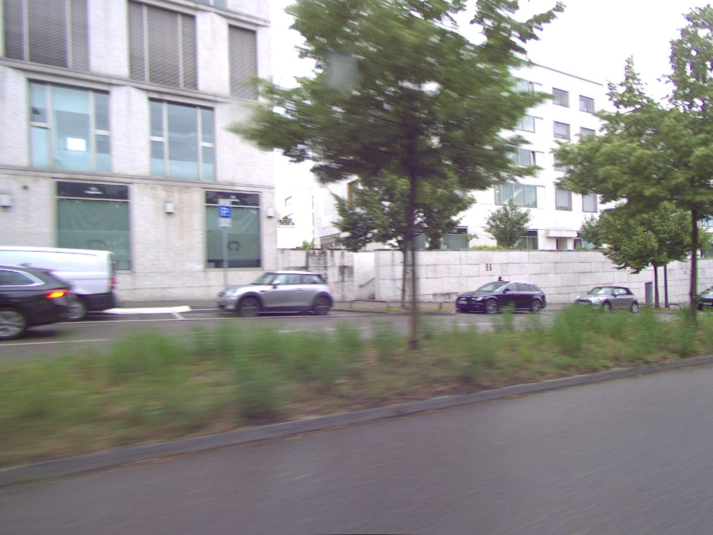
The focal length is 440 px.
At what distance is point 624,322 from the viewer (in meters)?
9.48

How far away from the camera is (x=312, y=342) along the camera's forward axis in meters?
5.72

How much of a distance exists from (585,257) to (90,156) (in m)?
32.8

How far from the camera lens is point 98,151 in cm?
1873

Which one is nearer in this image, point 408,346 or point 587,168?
point 408,346

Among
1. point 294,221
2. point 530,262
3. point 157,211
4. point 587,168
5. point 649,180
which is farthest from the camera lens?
point 294,221

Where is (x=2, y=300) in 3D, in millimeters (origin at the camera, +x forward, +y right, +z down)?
(8812, -6941, 619)

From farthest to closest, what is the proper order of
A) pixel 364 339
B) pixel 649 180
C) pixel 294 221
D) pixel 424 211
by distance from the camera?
1. pixel 294 221
2. pixel 424 211
3. pixel 649 180
4. pixel 364 339

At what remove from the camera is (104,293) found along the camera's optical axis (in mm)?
11909

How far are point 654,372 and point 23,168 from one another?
20983mm

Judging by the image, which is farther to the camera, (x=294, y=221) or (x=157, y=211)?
(x=294, y=221)

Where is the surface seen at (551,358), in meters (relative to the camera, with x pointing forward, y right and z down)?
(6.67, 3.01, 1.34)

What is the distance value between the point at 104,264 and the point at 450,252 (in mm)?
19749

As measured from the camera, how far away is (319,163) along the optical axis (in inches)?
269

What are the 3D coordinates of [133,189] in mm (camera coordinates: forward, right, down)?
(18924, -9442, -3167)

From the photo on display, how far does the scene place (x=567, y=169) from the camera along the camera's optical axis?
1229 cm

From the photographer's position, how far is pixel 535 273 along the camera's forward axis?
30.9m

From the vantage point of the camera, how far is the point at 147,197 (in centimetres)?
1919

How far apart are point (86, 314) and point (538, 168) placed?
1222 cm

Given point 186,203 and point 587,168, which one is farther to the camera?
point 186,203

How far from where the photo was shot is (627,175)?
32.1 feet

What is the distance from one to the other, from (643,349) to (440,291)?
1885 cm

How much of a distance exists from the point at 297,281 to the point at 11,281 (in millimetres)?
7527
